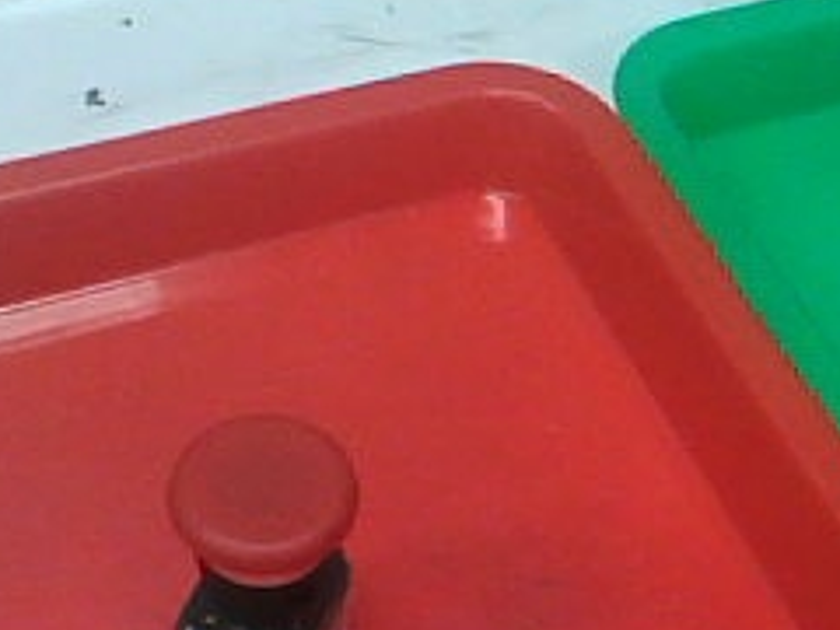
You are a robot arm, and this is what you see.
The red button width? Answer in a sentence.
To grasp the red button, the gripper must open about 1.5 in.
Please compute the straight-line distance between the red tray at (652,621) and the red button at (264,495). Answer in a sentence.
Measured point to point, the red tray at (652,621) and the red button at (264,495) are 4.8 in apart.
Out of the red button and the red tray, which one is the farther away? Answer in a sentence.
Of the two, the red button and the red tray, the farther is the red tray.
